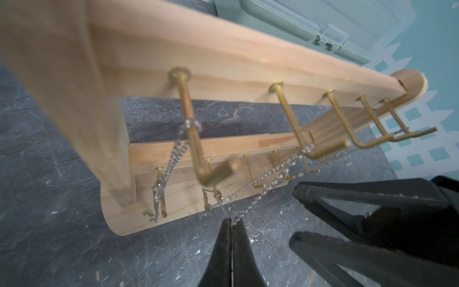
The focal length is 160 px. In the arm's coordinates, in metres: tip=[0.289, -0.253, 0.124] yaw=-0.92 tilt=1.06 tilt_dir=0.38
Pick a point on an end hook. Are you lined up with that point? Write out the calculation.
End hook: at (191, 139)
Going straight down, the gripper lands at: (189, 234)
Error right in the picture ≈ -0.041 m
Error up in the picture ≈ 0.016 m
Picture right, in the arm's axes = (cos(yaw), sin(yaw)) = (cos(-0.92), sin(-0.92)) = (0.606, -0.796)
Picture up, in the arm's axes = (-sin(yaw), cos(yaw)) = (0.796, 0.606)
Move = error right * picture right + error up * picture up = -0.041 * (0.606, -0.796) + 0.016 * (0.796, 0.606) = (-0.012, 0.042) m
Target = tip + move = (0.289, -0.253) + (-0.012, 0.042) = (0.277, -0.211) m
Distance to move = sqrt((-0.012)^2 + 0.042^2) = 0.044 m
Lined up (within 0.02 m)? 0.044 >= 0.02, so no
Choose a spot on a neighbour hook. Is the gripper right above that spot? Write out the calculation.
Neighbour hook: at (297, 129)
Going straight down, the gripper lands at: (189, 234)
Error right in the picture ≈ -0.002 m
Error up in the picture ≈ 0.029 m
Picture right, in the arm's axes = (cos(yaw), sin(yaw)) = (cos(-0.92), sin(-0.92)) = (0.606, -0.796)
Picture up, in the arm's axes = (-sin(yaw), cos(yaw)) = (0.796, 0.606)
Move = error right * picture right + error up * picture up = -0.002 * (0.606, -0.796) + 0.029 * (0.796, 0.606) = (0.022, 0.019) m
Target = tip + move = (0.289, -0.253) + (0.022, 0.019) = (0.311, -0.234) m
Distance to move = sqrt(0.022^2 + 0.019^2) = 0.029 m
Lined up (within 0.02 m)? 0.029 >= 0.02, so no
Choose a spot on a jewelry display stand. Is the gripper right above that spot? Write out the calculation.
Jewelry display stand: at (223, 57)
Going straight down, the gripper lands at: (189, 234)
Error right in the picture ≈ -0.035 m (measured parallel to the ground, though from here the point appears right of the landing spot)
Error up in the picture ≈ 0.039 m
Picture right, in the arm's axes = (cos(yaw), sin(yaw)) = (cos(-0.92), sin(-0.92)) = (0.606, -0.796)
Picture up, in the arm's axes = (-sin(yaw), cos(yaw)) = (0.796, 0.606)
Move = error right * picture right + error up * picture up = -0.035 * (0.606, -0.796) + 0.039 * (0.796, 0.606) = (0.010, 0.051) m
Target = tip + move = (0.289, -0.253) + (0.010, 0.051) = (0.299, -0.202) m
Distance to move = sqrt(0.010^2 + 0.051^2) = 0.052 m
Lined up (within 0.02 m)? 0.052 >= 0.02, so no
